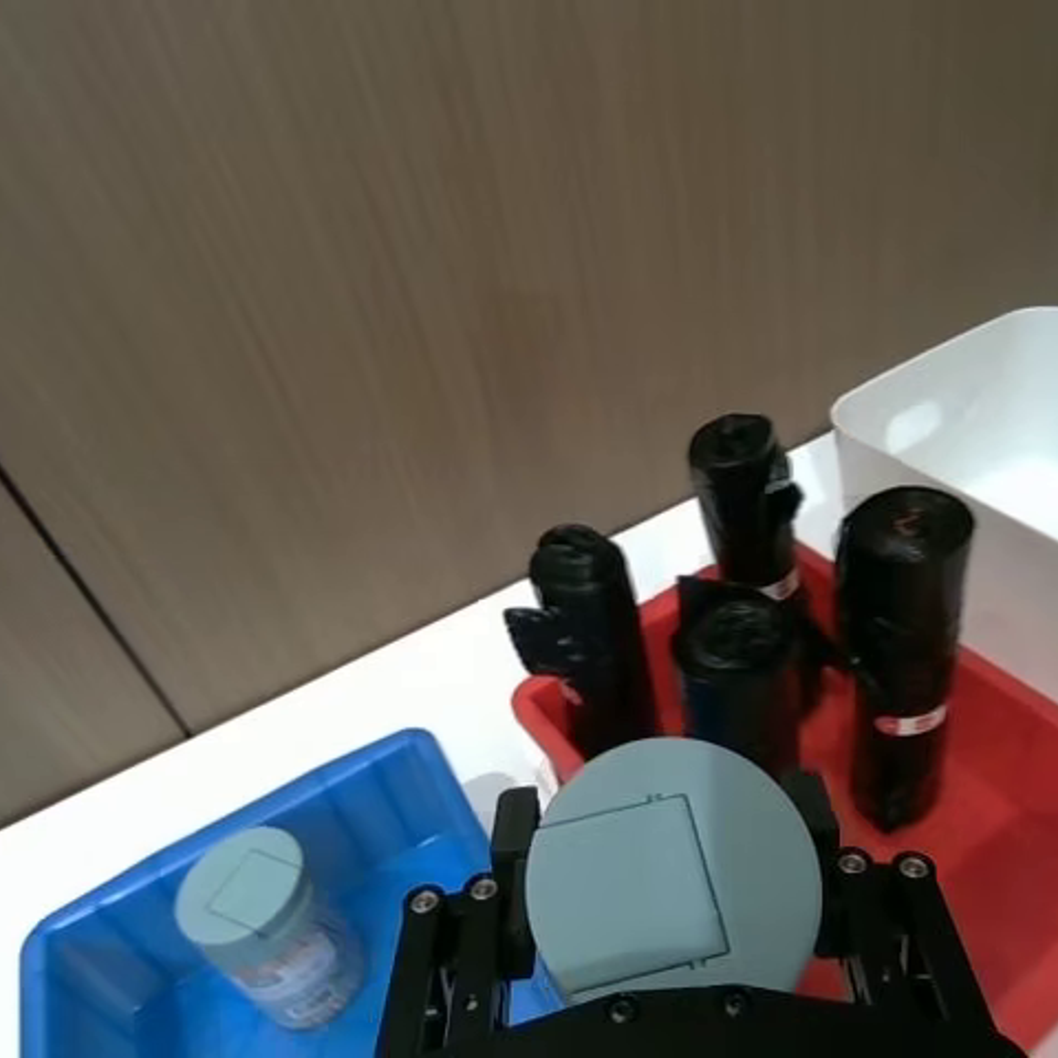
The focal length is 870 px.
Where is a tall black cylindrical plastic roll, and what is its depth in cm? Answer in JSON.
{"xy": [907, 541], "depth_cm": 31.6}
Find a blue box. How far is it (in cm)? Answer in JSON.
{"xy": [117, 986], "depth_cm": 37.3}
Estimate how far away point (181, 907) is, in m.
0.33
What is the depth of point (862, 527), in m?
0.32
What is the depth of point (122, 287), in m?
0.40
